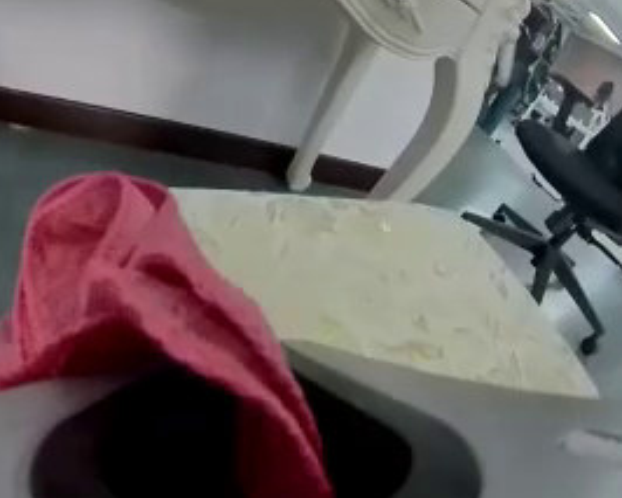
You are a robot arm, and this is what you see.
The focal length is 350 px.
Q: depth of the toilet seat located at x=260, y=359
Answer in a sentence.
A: I can't spot any toilet seat.
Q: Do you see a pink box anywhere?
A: Nope
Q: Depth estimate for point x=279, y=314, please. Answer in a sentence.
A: From where the picture was taken, point x=279, y=314 is about 0.173 m away.
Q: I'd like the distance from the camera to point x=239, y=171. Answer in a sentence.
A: The camera depth at point x=239, y=171 is 0.985 m.
